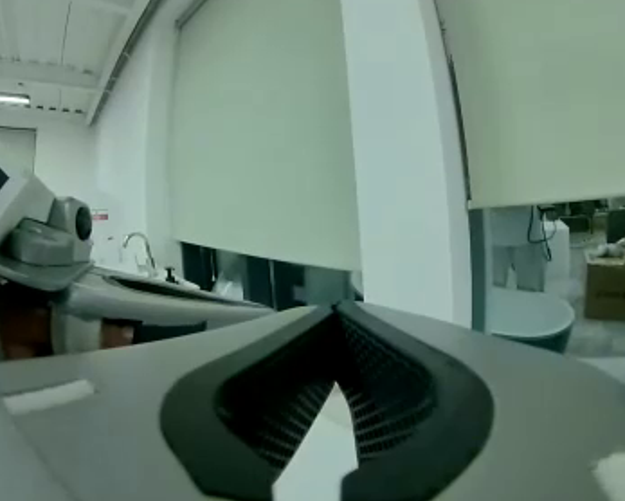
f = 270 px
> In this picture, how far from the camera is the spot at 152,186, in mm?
1729 millimetres
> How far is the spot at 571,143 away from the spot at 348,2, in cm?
62.5 centimetres
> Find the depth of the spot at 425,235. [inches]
19.7 inches
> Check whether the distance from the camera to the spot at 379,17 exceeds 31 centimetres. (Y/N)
Y
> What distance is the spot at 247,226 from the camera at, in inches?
45.5 inches
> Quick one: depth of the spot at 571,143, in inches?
15.1 inches
